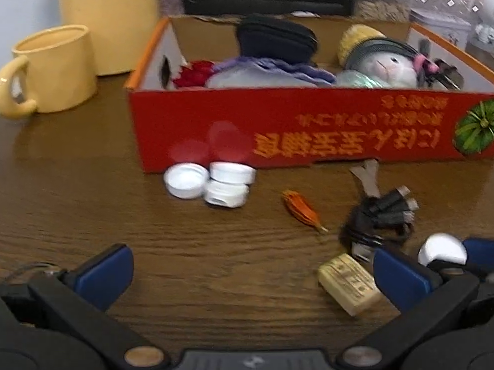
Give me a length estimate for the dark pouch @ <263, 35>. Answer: 6.9 centimetres or so.
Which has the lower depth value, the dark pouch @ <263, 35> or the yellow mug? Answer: The dark pouch sits closer.
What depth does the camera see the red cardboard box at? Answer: Roughly 26.0 centimetres.
